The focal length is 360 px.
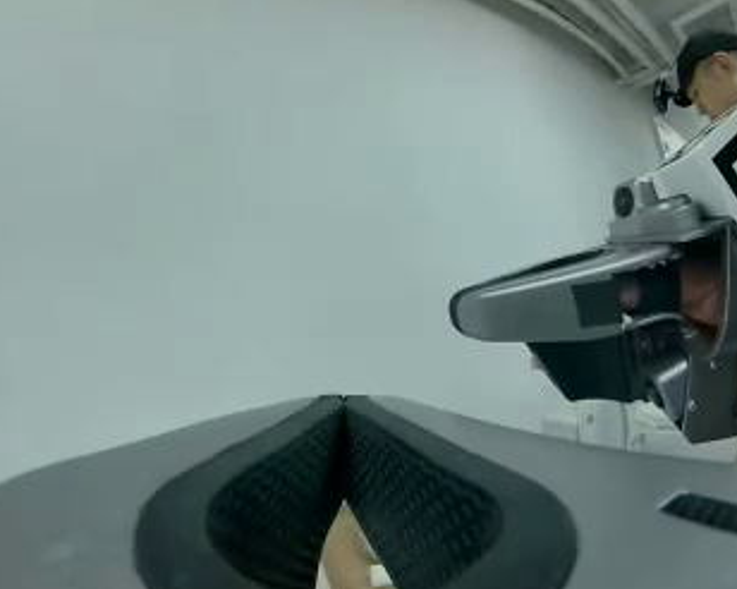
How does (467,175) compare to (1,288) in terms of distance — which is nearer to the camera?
(1,288)

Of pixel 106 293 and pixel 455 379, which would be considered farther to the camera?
pixel 455 379

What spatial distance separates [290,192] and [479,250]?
668mm

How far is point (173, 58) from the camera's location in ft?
2.250

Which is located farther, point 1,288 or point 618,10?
point 618,10

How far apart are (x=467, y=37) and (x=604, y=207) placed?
117.0 cm

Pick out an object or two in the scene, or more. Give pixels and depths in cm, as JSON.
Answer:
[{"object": "plain white wall", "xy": [161, 161], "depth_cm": 68.6}]

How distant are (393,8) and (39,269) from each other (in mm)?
1379

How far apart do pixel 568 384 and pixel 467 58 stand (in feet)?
4.887

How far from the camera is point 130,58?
24.70 inches

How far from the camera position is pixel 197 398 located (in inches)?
28.63

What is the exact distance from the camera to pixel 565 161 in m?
1.583

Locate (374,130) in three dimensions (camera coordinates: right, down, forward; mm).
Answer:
(24, -482, 992)

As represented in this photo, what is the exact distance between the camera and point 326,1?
923 mm

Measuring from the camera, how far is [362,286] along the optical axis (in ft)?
3.095

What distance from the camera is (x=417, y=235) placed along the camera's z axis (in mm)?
1050

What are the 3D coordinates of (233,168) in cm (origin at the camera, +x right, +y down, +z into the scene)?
(-31.9, -29.1, 77.5)

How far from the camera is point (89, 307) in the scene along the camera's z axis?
611 mm
